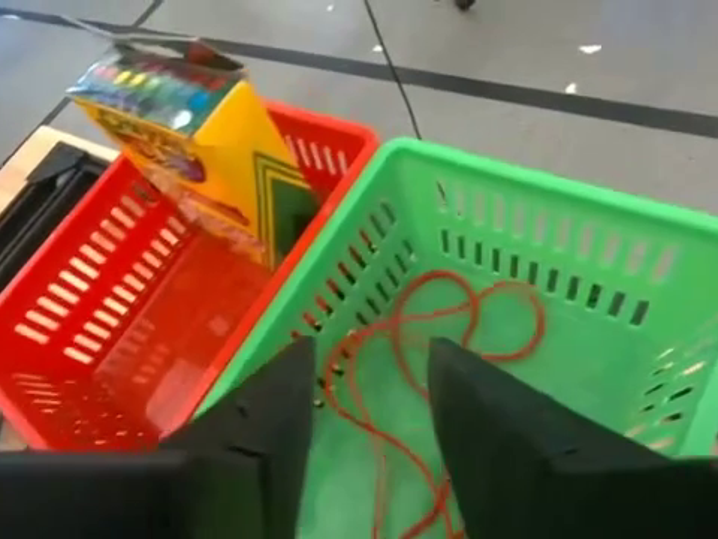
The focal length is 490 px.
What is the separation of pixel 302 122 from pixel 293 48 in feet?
6.709

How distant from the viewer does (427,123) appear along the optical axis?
158.5cm

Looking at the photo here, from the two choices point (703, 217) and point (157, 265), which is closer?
point (703, 217)

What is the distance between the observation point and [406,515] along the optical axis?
0.162 m

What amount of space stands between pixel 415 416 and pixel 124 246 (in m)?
0.150

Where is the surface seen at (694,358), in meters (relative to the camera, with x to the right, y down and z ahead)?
(0.087, 0.023, 0.129)

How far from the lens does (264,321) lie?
0.485 ft

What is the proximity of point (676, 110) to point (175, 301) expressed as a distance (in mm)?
1545

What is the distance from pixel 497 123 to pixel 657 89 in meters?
0.440

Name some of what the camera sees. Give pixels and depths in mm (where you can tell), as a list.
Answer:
- crayon box [183,128]: 136 mm
- thin red rubber band [474,316]
- green basket [697,270]: 132 mm

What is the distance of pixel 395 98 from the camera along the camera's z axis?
1693 mm

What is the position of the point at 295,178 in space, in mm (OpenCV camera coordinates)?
(-23, -33, 175)

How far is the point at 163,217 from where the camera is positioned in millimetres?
229

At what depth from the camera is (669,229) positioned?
0.424ft

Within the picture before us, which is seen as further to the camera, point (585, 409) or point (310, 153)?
point (310, 153)

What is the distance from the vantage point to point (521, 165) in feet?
4.610

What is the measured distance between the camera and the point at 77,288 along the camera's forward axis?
0.683 ft

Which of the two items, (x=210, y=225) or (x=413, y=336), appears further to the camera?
(x=210, y=225)
